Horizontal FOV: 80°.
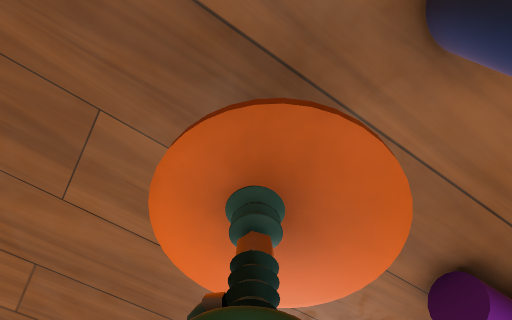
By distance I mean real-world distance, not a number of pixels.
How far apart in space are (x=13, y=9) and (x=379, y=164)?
27.6 cm

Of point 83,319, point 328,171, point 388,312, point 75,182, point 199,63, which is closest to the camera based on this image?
point 328,171

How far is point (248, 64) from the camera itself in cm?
23.7

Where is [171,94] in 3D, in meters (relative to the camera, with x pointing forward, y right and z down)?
(0.253, -0.070, -0.054)

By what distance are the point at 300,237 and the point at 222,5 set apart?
0.570ft

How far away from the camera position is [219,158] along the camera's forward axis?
0.369ft

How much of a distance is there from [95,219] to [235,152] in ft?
0.921

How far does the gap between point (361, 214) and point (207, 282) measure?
0.081m

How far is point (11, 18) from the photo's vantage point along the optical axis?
22.8cm

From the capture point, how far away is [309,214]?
12.2 centimetres

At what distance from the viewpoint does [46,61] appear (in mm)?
243

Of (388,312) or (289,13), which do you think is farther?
(388,312)

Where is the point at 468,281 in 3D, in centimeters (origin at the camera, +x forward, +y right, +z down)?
(31.8, 22.2, 12.7)

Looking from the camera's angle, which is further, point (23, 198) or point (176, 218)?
point (23, 198)

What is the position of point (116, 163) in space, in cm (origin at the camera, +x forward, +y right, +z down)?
(29.0, -13.3, 0.3)

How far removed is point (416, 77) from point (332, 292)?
18.0 cm

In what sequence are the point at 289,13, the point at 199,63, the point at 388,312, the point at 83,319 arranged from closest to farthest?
the point at 289,13, the point at 199,63, the point at 388,312, the point at 83,319

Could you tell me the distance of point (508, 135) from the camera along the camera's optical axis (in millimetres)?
257

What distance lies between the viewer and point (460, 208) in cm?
29.8

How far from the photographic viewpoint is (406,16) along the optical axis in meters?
0.215

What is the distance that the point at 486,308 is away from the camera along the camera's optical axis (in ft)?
0.956

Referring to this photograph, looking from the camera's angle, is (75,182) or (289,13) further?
(75,182)

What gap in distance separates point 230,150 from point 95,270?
1.140 ft
